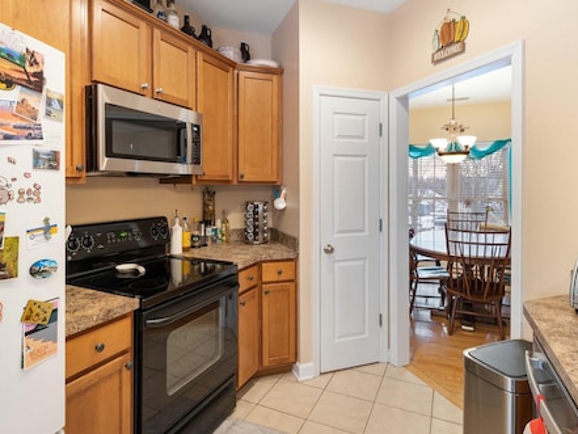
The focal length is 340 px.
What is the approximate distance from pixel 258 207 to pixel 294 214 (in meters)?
0.36

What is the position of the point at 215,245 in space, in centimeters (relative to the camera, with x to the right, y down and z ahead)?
(-58, 22, 269)

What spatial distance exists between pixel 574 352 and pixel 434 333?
263 centimetres

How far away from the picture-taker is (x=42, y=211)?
36.6 inches

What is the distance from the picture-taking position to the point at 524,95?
1651 mm

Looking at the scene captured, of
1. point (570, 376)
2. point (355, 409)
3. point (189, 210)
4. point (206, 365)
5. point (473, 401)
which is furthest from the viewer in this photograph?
point (189, 210)

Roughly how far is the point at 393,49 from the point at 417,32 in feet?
0.84

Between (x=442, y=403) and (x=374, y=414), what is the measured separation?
0.49 metres

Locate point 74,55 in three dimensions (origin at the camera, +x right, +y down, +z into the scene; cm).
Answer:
(-96, -72, 145)

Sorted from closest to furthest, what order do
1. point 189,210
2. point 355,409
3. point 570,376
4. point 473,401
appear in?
point 570,376, point 473,401, point 355,409, point 189,210

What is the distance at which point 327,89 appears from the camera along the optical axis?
2.43 m

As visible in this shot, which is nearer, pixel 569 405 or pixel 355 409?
pixel 569 405

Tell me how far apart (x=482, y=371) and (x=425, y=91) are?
1.79 m

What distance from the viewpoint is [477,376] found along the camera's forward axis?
54.7 inches

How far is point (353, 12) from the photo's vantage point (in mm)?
2486

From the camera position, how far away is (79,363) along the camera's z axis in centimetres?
122

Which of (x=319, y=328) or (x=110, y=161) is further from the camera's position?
(x=319, y=328)

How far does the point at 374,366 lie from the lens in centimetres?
274

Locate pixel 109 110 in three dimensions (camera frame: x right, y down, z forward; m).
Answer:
(-0.86, -0.51, 1.58)

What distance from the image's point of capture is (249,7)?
2.49 m

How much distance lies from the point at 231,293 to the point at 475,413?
1264mm

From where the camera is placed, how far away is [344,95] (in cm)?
248

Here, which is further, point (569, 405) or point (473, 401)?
point (473, 401)
